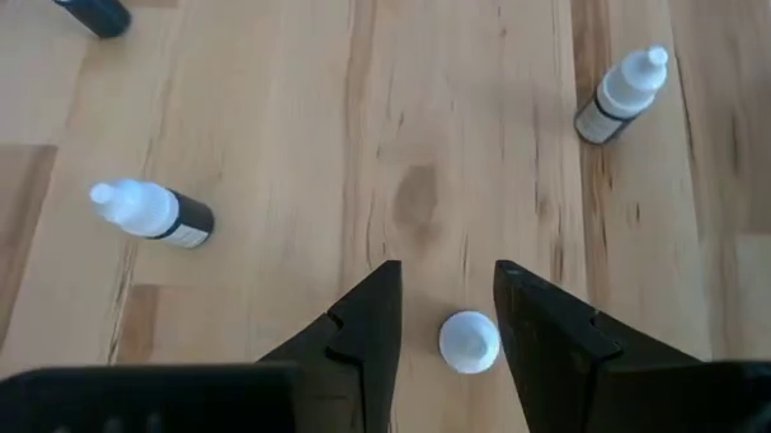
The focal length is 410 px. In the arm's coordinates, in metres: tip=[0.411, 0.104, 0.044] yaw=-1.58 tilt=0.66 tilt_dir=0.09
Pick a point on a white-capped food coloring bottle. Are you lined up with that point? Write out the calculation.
White-capped food coloring bottle: at (469, 339)
Spot straight below the gripper: (452, 293)
Error right in the image ≈ 0.005 m
Error up in the image ≈ -0.016 m
Image right, in the arm's axes = (cos(yaw), sin(yaw)) = (cos(-1.58), sin(-1.58)) = (-0.009, -1.000)
Image up, in the arm's axes = (-sin(yaw), cos(yaw)) = (1.000, -0.009)
Move = error right × image right + error up × image up = 0.005 × (-0.009, -1.000) + (-0.016) × (1.000, -0.009) = (-0.016, -0.005) m
Target = tip + move = (0.411, 0.104) + (-0.016, -0.005) = (0.395, 0.099) m
Length of the move = √((-0.016)² + (-0.005)²) = 0.017 m
Lined up (within 0.02 m)? 0.017 < 0.02, so yes
